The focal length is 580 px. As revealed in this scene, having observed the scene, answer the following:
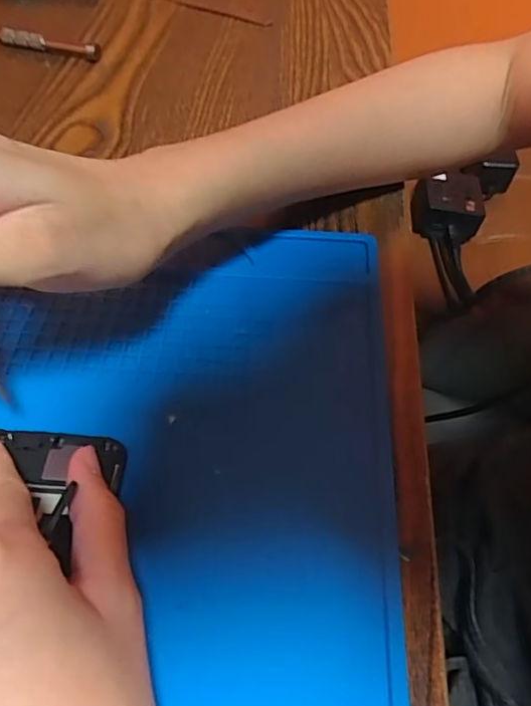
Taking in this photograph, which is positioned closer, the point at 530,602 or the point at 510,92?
the point at 510,92

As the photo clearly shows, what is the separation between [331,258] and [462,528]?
261mm

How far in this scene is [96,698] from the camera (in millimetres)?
140

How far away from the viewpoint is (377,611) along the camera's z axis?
0.193m

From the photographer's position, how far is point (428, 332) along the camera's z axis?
0.626 m

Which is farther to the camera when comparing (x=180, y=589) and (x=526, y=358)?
(x=526, y=358)

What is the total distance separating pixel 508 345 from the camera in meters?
0.565

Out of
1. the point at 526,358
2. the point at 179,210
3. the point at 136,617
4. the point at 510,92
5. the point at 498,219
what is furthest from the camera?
the point at 498,219

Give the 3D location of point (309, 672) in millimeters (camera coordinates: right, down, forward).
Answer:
(14, 102, 184)

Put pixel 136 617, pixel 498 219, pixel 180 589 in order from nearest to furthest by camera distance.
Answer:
pixel 136 617
pixel 180 589
pixel 498 219

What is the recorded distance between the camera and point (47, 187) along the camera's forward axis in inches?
6.99

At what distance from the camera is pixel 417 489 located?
21.9 cm

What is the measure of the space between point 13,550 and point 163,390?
10.4 centimetres

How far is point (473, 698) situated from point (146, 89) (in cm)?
47.2

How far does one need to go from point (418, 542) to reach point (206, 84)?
1.064 ft

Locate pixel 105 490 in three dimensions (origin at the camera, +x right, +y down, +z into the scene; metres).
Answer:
(-0.054, 0.046, 0.193)

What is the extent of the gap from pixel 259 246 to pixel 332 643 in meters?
0.183

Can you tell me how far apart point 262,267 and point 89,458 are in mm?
127

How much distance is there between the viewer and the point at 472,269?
0.789 m

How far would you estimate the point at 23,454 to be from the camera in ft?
0.704

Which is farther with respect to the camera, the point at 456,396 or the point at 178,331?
the point at 456,396

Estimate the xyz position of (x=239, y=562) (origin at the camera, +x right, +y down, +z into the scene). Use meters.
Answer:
(-0.009, 0.073, 0.200)

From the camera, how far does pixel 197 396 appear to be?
23.9 centimetres
